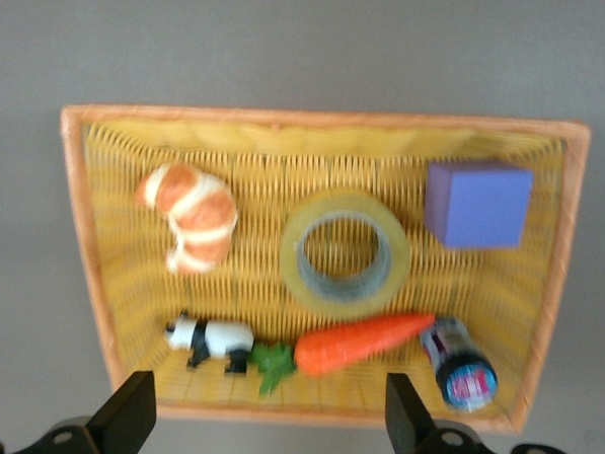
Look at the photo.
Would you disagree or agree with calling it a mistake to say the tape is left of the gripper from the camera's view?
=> agree
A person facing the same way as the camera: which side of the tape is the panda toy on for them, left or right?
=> left
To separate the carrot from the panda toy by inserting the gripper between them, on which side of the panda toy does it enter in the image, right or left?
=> right
